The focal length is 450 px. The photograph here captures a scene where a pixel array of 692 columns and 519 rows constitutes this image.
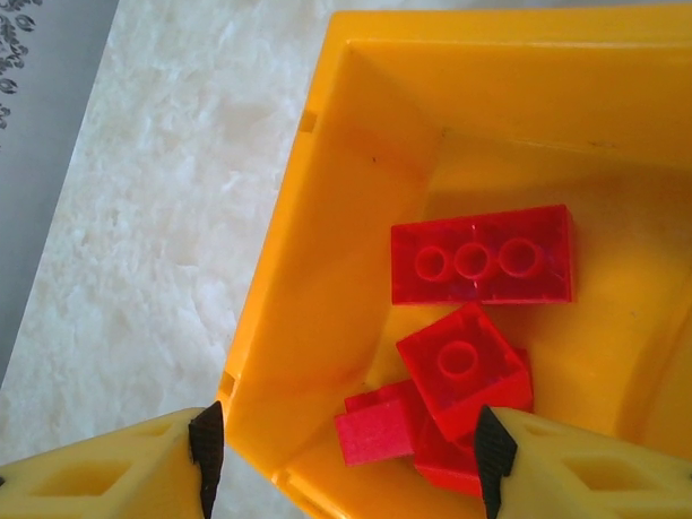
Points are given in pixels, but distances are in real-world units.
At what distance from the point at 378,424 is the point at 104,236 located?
29.7cm

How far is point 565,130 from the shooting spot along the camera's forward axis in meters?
0.146

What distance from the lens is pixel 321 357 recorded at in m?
0.171

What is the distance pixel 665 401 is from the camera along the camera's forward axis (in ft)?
0.459

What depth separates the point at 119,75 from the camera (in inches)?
14.82

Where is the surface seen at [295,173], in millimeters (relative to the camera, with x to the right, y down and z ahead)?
(-16, -27, 139)

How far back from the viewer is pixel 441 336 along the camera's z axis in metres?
0.148

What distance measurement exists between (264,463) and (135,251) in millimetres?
224

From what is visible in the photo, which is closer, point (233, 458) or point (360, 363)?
point (360, 363)

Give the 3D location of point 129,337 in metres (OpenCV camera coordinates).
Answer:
(-0.158, 0.057, 0.322)

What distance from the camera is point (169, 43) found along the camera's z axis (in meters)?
0.338

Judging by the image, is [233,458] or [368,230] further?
[233,458]

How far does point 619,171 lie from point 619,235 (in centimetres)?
2.3

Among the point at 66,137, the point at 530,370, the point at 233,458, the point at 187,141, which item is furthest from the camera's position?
the point at 66,137

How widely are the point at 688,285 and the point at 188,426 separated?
0.496 feet

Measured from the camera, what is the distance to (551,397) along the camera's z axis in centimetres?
15.9

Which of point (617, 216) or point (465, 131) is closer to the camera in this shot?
point (617, 216)

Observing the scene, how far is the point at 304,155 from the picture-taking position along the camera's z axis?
138 millimetres

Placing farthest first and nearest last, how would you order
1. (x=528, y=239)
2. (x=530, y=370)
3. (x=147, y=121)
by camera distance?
1. (x=147, y=121)
2. (x=530, y=370)
3. (x=528, y=239)

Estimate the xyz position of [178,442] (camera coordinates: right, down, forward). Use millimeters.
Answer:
(-28, 31, 74)

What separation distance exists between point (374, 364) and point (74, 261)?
31.4cm

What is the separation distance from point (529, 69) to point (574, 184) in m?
0.066

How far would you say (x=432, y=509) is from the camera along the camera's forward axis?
6.40 inches
